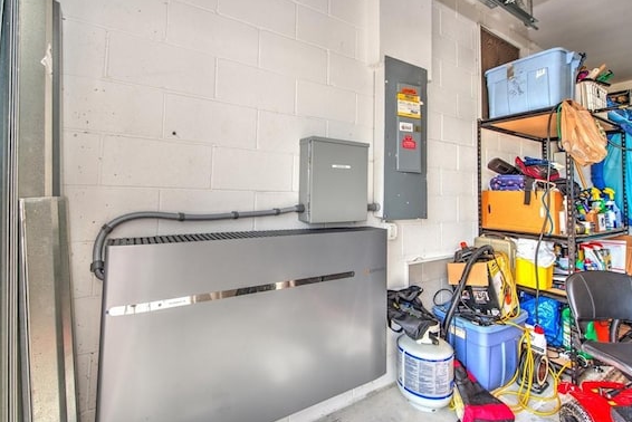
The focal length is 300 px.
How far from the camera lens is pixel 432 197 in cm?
221

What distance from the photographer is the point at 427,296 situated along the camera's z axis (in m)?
2.25

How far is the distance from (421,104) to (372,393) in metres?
1.91

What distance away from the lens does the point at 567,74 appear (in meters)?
2.14

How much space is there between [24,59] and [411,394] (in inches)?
88.4

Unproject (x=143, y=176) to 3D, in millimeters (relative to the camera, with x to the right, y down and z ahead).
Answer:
(-700, -137, 1223)

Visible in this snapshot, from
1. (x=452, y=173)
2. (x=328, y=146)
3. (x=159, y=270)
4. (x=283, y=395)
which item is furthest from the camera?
(x=452, y=173)

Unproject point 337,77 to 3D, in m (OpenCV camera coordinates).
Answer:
(0.13, -0.78, 1.77)

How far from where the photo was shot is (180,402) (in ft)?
3.54

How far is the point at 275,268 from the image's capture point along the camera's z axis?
127 centimetres

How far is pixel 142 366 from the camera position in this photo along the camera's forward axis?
102cm

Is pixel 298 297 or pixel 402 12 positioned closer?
pixel 298 297

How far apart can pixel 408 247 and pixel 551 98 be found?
1499 millimetres

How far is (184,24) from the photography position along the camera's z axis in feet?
4.31

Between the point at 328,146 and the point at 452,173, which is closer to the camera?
the point at 328,146

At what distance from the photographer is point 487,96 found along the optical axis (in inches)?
102

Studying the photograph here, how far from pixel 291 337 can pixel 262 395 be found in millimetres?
256

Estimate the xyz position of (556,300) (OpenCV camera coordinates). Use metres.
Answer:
(1.82, 0.68, 2.23)

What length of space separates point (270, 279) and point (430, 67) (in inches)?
72.3

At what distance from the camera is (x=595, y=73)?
7.21ft

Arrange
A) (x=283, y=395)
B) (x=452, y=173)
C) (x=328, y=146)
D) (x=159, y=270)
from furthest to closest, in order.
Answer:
(x=452, y=173) > (x=328, y=146) > (x=283, y=395) > (x=159, y=270)

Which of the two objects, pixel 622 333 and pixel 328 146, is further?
pixel 622 333

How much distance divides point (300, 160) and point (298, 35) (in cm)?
68
